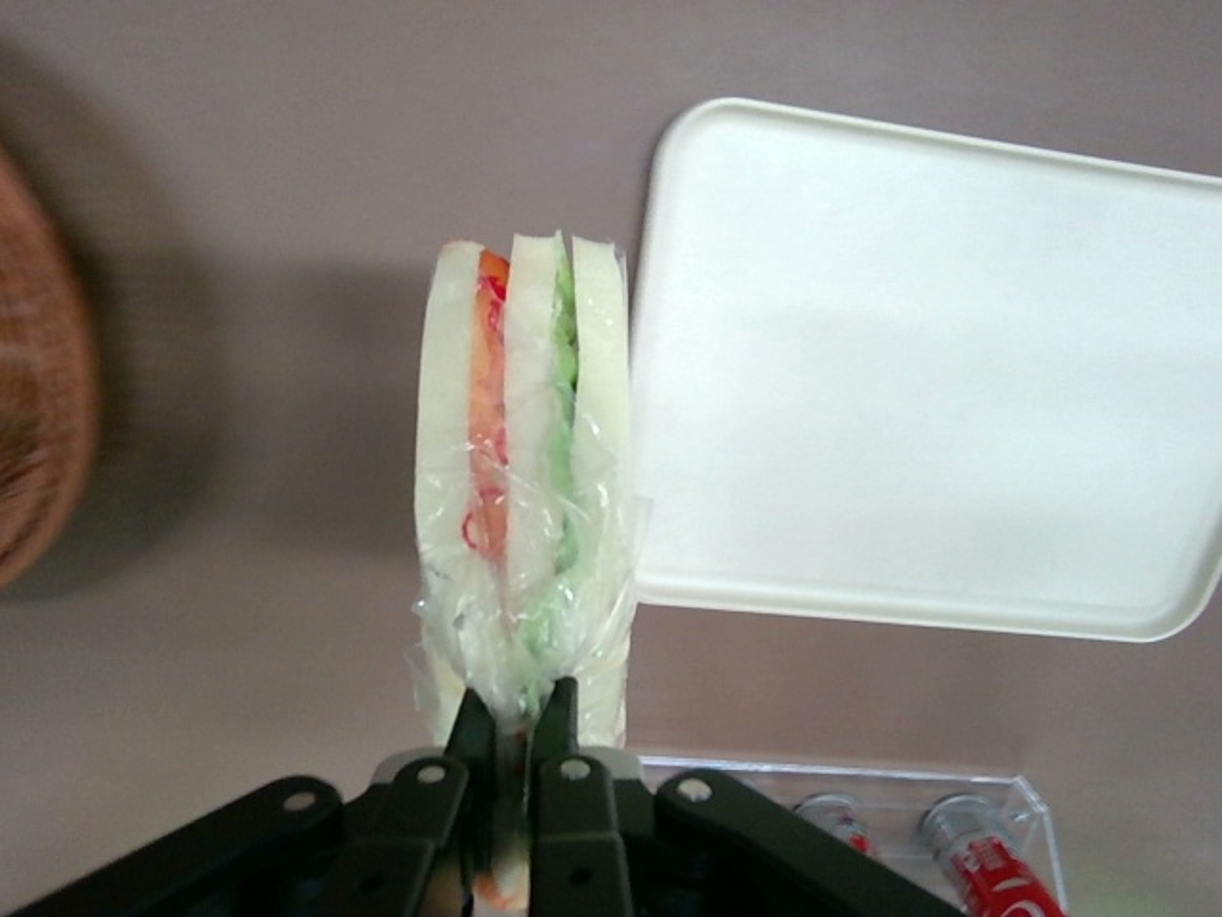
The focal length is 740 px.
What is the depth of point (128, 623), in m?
0.43
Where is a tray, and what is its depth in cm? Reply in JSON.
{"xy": [927, 363], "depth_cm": 40.0}
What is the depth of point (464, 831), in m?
0.11
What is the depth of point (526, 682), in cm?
13.8
